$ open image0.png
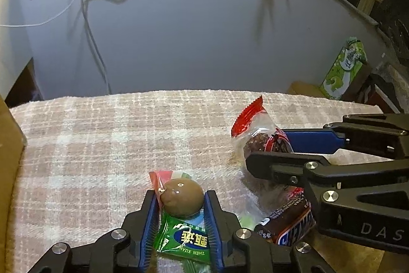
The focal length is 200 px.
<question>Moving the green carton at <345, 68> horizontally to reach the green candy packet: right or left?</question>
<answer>left</answer>
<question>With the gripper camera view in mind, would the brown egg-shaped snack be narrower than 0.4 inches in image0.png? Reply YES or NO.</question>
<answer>NO</answer>
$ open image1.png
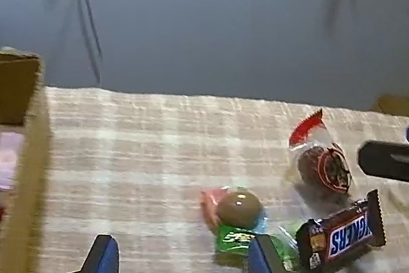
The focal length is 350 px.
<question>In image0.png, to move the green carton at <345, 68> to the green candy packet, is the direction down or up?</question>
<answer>down</answer>
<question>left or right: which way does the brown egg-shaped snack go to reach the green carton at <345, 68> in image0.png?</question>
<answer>right</answer>
